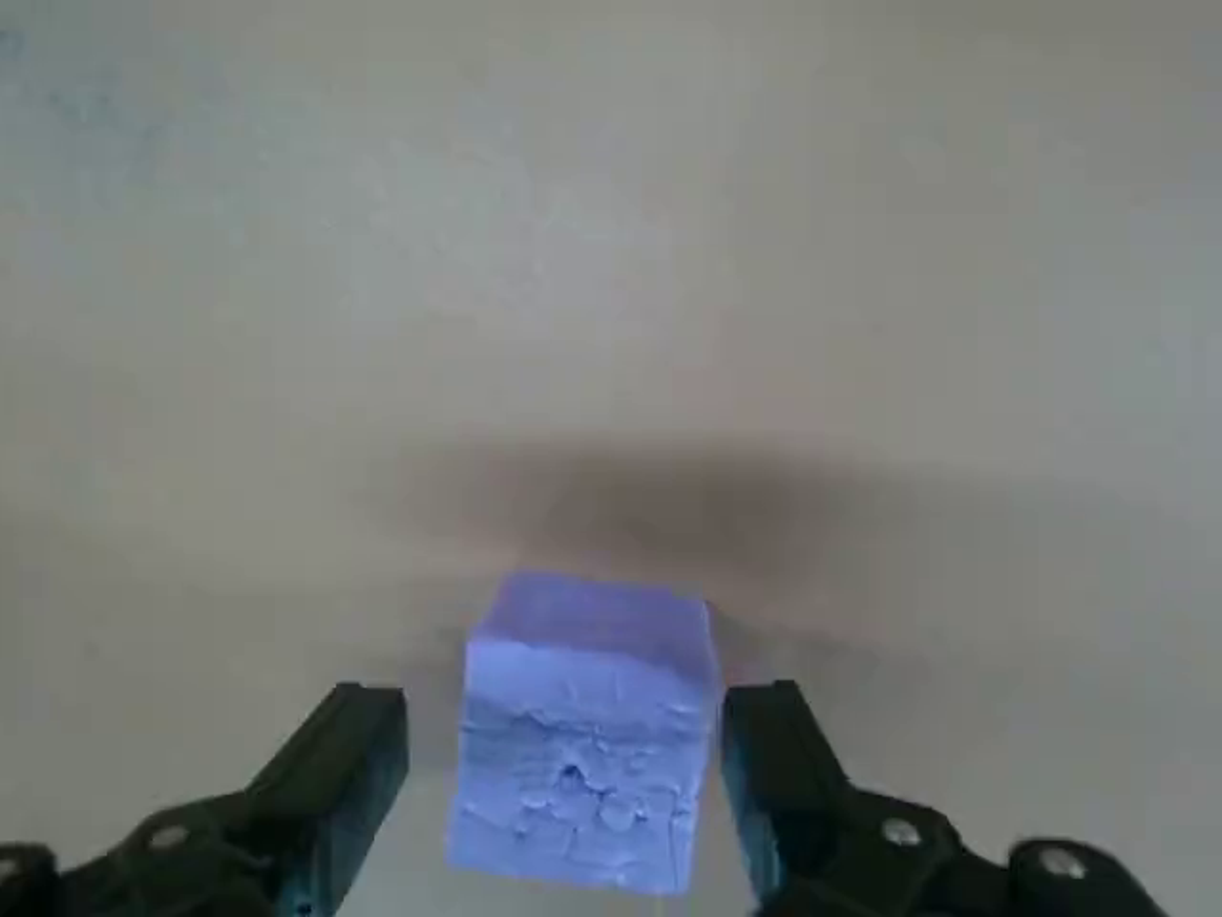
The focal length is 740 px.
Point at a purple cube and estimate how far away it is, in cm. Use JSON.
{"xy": [583, 765], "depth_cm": 17.0}
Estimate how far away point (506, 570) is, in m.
0.226
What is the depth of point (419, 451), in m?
0.221
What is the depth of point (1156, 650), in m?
0.226
